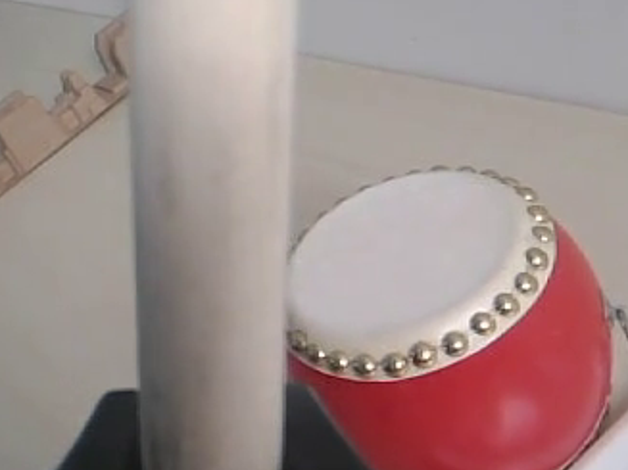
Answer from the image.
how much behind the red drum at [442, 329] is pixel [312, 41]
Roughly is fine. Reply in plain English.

Depth-wise, pixel [312, 41] exceeds the red drum at [442, 329] by 0.42 m.

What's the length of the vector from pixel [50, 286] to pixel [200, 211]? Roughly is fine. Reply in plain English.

The actual distance between pixel [50, 286] and pixel [200, 211] is close to 0.65 m.

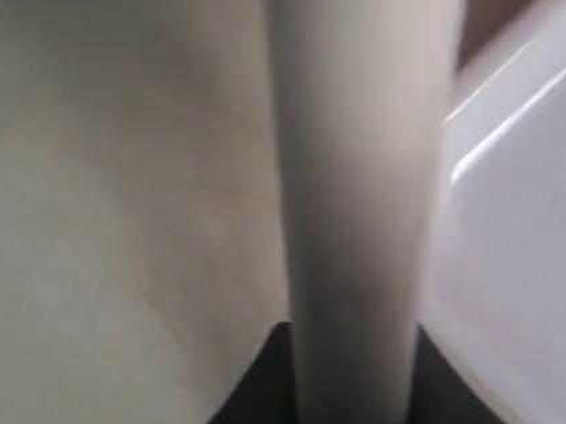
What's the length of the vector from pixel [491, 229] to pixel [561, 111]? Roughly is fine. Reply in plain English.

The actual distance between pixel [491, 229] and pixel [561, 111] is close to 0.03 m.

